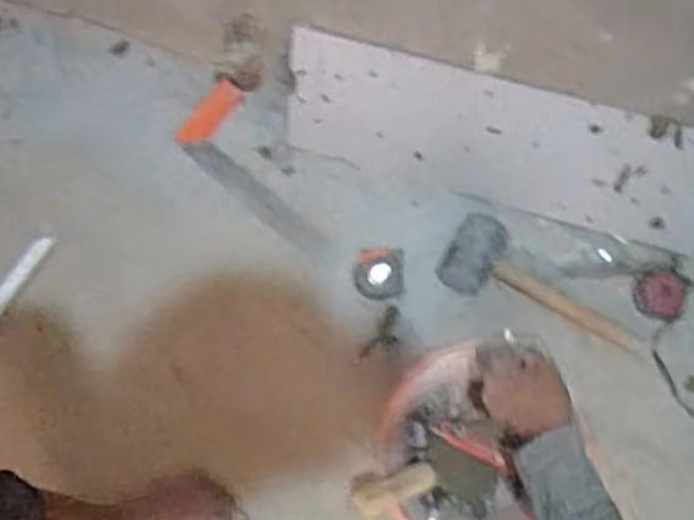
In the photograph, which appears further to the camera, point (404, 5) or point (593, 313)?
point (593, 313)

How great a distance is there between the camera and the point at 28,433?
112.3cm

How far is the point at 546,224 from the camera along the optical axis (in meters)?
1.147

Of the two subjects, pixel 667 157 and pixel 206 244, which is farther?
pixel 206 244

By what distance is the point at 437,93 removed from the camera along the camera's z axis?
41.13 inches

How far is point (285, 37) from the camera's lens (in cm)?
109.2

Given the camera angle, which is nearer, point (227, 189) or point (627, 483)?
point (627, 483)

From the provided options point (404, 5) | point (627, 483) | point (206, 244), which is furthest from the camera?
point (206, 244)

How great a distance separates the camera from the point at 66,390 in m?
1.146

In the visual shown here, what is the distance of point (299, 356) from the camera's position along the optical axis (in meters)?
1.153

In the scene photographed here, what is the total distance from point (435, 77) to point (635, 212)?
33.3 centimetres

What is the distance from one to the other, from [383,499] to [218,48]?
2.202ft

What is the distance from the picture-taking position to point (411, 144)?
1131 millimetres

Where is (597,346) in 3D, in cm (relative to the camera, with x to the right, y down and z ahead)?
(34.0, 11.8, 108.9)

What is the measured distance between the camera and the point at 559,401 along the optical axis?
800 mm

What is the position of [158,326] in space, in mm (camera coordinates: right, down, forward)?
(-275, 96, 1168)

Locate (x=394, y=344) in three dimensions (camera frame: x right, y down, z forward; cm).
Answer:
(6.8, 12.0, 113.9)

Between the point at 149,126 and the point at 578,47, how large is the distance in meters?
0.660

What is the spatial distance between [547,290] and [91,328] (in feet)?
2.138

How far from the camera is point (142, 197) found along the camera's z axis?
1.206 m

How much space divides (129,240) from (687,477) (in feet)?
2.781

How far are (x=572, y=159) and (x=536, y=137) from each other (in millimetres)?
57

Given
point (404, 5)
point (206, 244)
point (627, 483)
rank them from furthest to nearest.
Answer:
point (206, 244), point (627, 483), point (404, 5)
